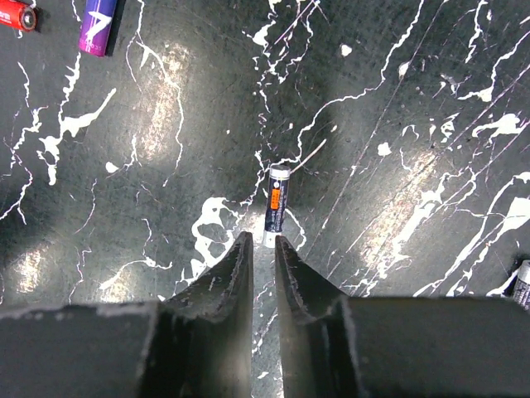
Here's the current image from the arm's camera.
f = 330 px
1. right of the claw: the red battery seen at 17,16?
No.
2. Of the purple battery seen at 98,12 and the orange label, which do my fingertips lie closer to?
The orange label.
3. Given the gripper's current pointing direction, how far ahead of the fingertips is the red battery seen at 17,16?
2.5 inches.
